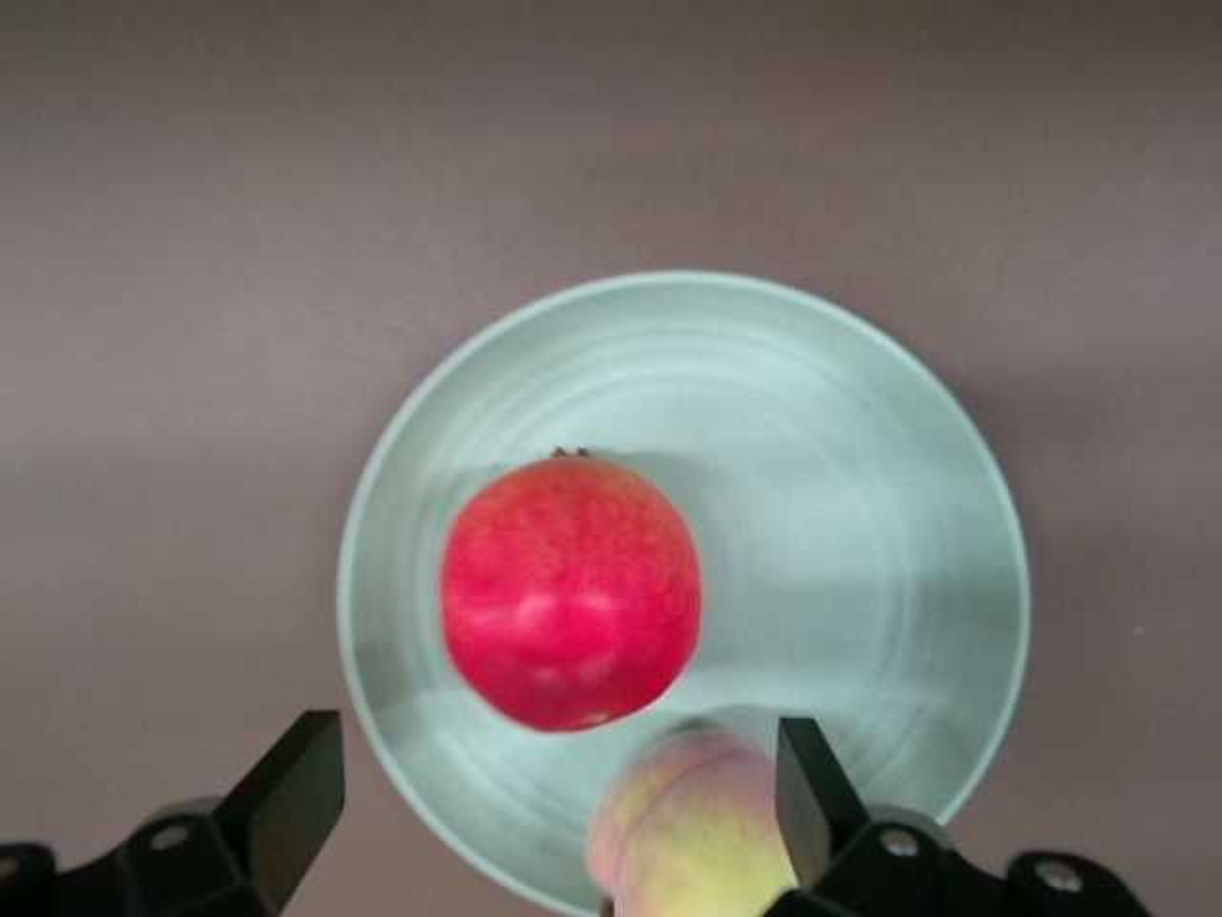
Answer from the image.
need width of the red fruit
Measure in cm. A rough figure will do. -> 8
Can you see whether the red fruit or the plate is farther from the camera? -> plate
